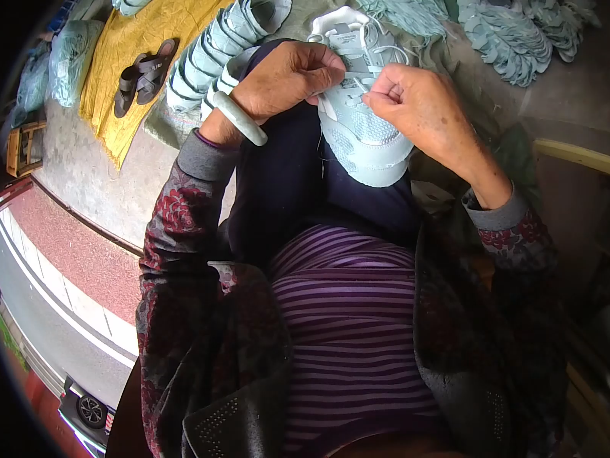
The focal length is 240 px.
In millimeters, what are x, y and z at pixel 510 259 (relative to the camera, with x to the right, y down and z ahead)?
(247, 40, 203)

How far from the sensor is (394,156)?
25.5 centimetres

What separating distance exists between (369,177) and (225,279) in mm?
279

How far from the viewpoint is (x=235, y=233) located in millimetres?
349

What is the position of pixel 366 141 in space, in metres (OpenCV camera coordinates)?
(0.068, -0.099, 0.247)

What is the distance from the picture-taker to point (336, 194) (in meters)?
0.349

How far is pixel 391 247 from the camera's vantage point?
309 mm

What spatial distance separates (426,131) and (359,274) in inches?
6.43

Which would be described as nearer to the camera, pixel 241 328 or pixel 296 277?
pixel 241 328

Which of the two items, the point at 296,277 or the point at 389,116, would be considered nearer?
the point at 389,116

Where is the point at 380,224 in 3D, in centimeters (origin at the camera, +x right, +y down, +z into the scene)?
(10.8, -0.6, 32.6)

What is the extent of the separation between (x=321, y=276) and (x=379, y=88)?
0.212m

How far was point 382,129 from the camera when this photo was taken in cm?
23.7

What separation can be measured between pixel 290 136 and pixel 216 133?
11.9 cm

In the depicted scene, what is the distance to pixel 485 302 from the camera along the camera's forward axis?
196 mm

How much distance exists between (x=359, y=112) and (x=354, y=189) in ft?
0.377

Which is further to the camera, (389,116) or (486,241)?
(486,241)

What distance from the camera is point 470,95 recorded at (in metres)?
0.588

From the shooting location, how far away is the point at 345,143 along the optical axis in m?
0.277

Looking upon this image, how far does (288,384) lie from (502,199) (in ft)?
0.831

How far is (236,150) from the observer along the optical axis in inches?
9.01
